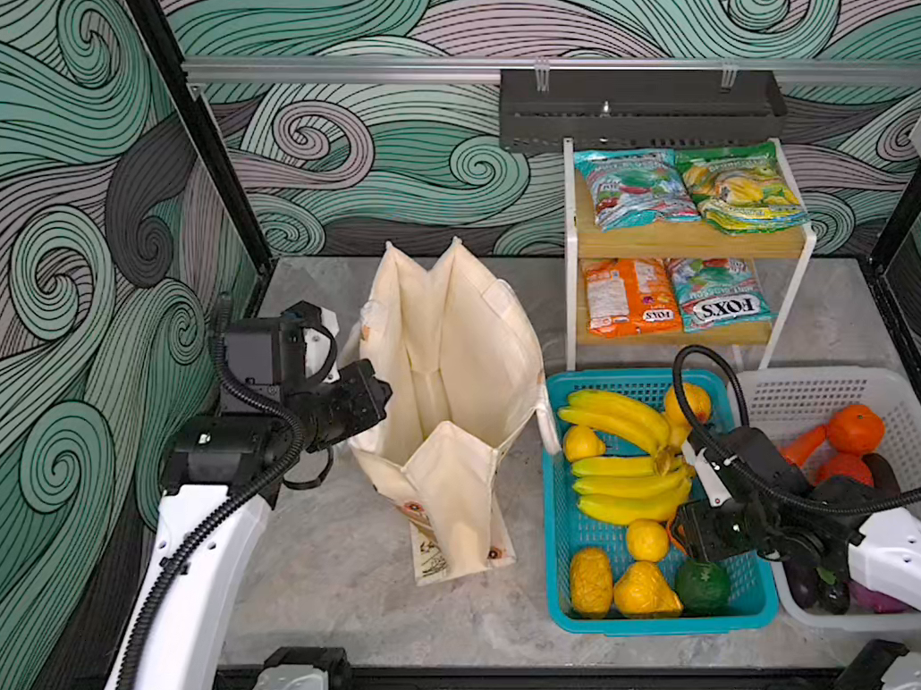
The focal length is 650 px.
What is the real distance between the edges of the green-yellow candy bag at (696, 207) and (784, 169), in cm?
13.7
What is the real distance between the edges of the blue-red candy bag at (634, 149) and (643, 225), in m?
0.125
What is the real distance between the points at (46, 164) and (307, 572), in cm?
58.6
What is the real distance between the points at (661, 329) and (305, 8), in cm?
67.8
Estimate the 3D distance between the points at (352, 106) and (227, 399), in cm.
64.0
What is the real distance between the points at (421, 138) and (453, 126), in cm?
6.2
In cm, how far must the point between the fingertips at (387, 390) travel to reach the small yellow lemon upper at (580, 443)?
31.2
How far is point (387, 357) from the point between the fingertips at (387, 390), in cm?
4.3
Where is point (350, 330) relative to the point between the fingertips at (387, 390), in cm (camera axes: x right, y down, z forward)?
-4.4, -6.9, 0.6
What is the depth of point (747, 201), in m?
0.792
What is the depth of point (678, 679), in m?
0.793
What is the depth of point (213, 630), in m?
0.434
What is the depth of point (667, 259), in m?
0.978
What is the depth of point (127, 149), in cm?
88.0
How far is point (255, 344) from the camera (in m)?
0.537
